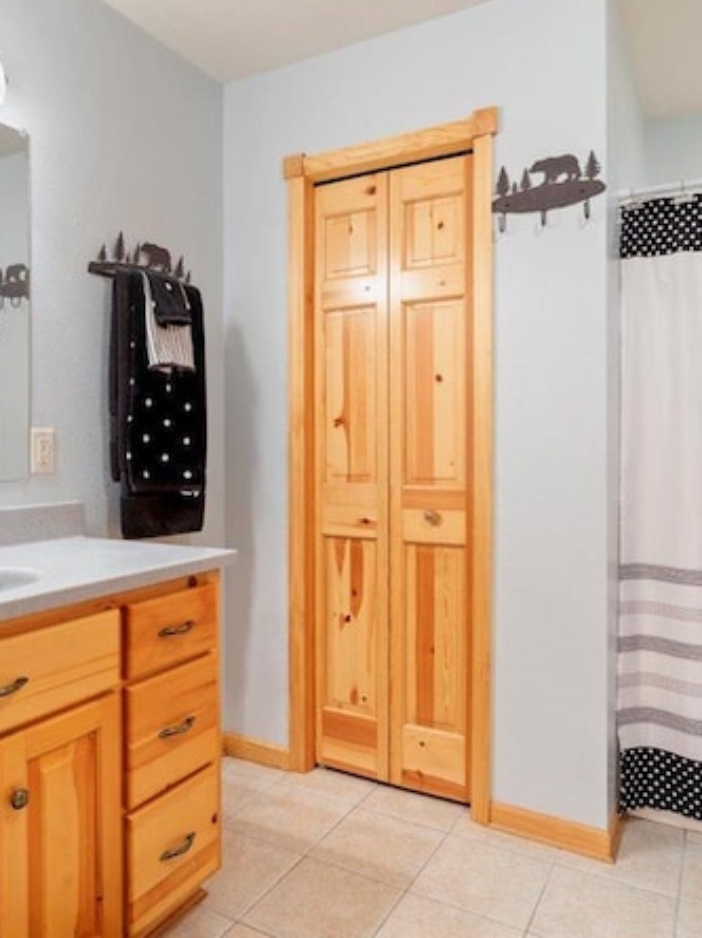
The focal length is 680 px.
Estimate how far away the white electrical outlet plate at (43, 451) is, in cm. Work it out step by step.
Endpoints: (43, 427), (43, 475)
True size ~ 12.8 cm
Size in the image = 475 - 427 = 48 px
Distance = focal length * true size / size in the image = 680 * 12.8 / 48 = 181.3 cm
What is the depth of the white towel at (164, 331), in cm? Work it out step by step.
Endpoints: (162, 275), (168, 371)
True size ~ 28.0 cm
Size in the image = sqrt((168 - 162)**2 + (371 - 275)**2) = 96 px
Distance = focal length * true size / size in the image = 680 * 28.0 / 96 = 198.3 cm
